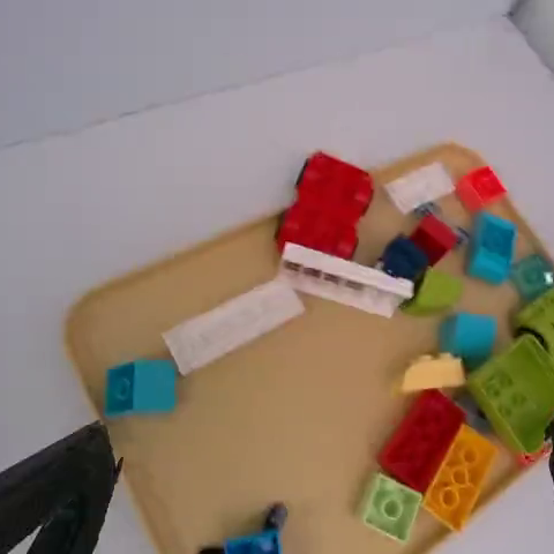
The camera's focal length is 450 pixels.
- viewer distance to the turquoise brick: 0.282 m
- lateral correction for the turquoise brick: 0.116 m to the left
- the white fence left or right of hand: right
